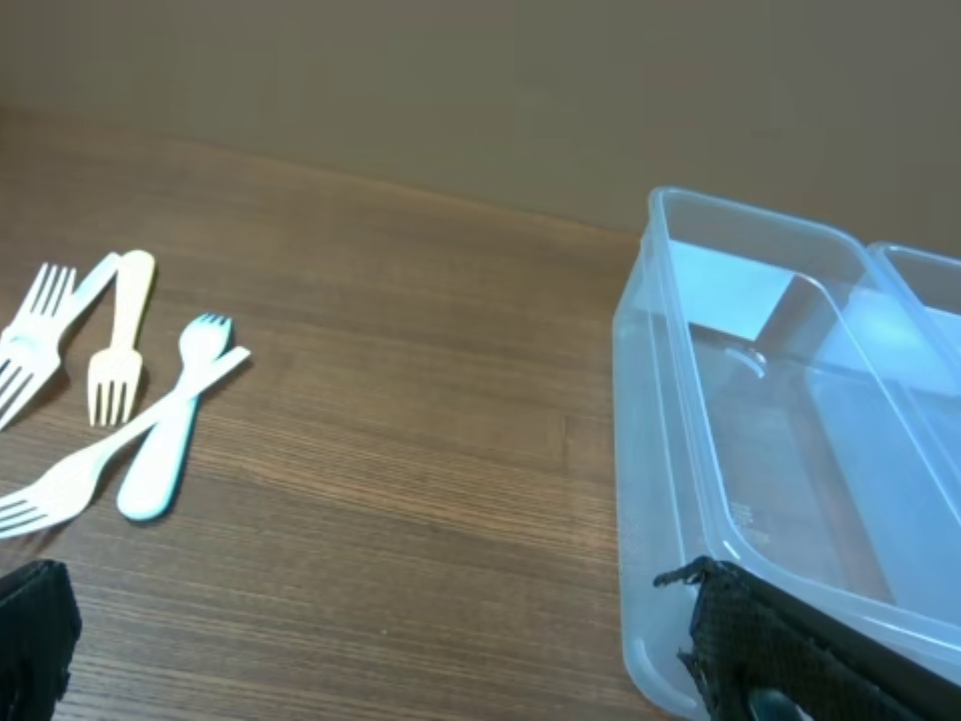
Would pulling the container located at [807, 423] to the left bring it closer to the centre of the photo?
Answer: yes
If the image were flipped top to bottom before planning, on which side, left or right, would the fork located at [51, 501] appear?
Answer: left
